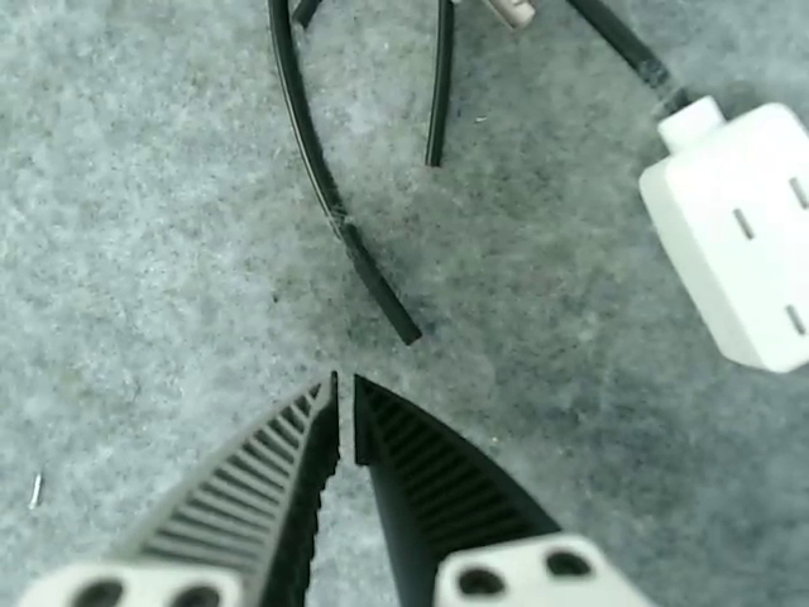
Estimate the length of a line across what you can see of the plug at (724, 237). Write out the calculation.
True size: about 5.3 cm
Edges: (724, 115), (724, 354)
Apparent size = 354 - 115 = 239 px
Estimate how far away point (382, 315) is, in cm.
14.3
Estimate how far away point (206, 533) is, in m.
0.082
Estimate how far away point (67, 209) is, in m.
0.152
